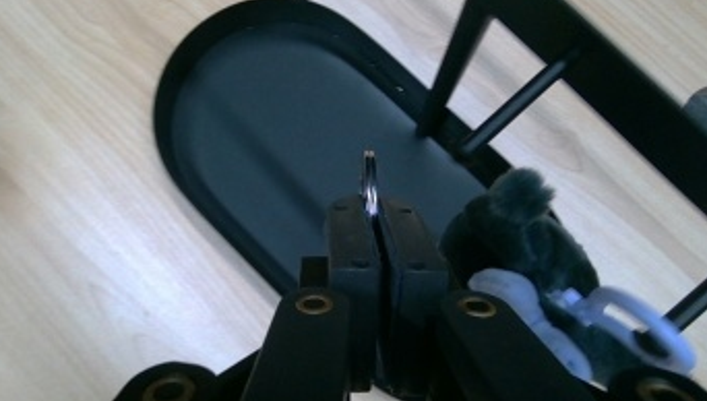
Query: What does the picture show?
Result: A black gripper holds a small shiny metal object above a dark tray with rounded ends on a light wood surface, with a dark fuzzy plush toy and a black frame to the right.
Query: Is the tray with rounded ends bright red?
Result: No, the tray with rounded ends is black or dark grey.
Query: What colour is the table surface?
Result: Light wood, beige
Query: Now determine: the spot at pixel (515, 104) or the spot at pixel (331, 52), which is farther from the camera?
Result: the spot at pixel (331, 52)
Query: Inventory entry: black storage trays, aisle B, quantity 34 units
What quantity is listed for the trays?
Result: 34 units
